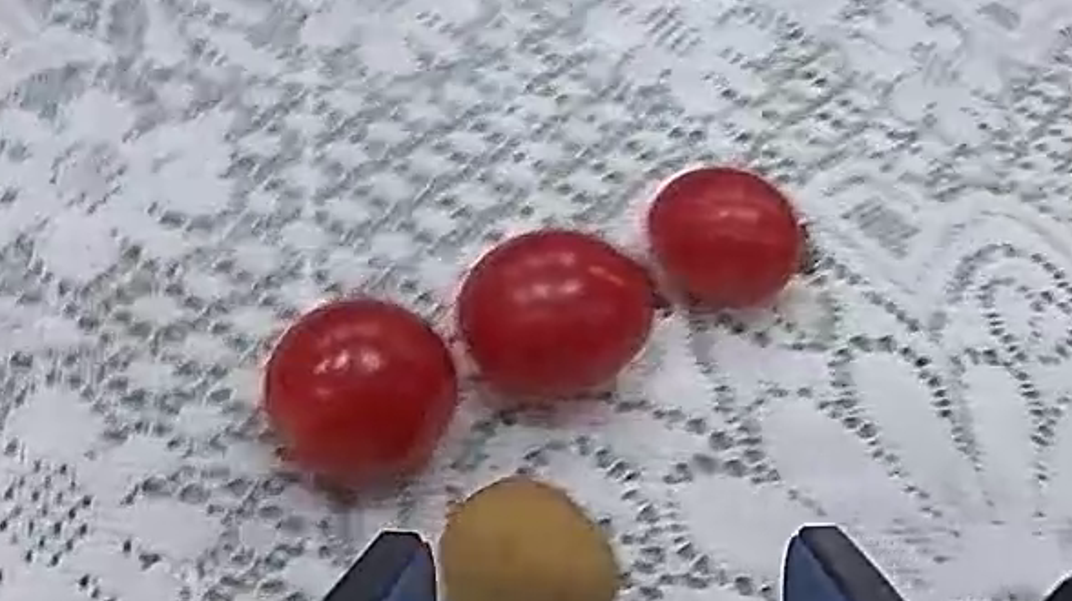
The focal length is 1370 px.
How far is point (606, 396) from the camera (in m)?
0.255
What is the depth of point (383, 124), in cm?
28.7
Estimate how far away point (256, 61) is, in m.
0.288
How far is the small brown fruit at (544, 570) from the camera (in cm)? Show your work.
Real size ≈ 2.9 cm
Edge pixels: (437, 542), (621, 590)
Apparent size = √((621 − 437)² + (590 − 542)²) = 190 px
Depth = focal length × real size / apparent size = 1370 × 2.9 / 190 = 20.9 cm
